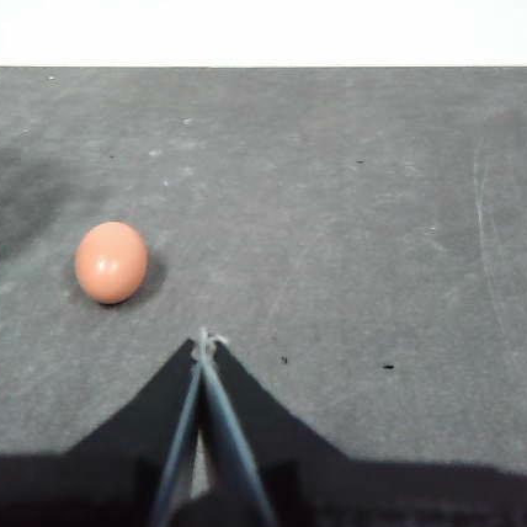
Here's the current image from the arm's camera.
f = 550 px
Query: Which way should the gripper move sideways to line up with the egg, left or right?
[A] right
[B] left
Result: B
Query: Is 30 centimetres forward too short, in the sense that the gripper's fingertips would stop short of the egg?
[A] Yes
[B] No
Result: B
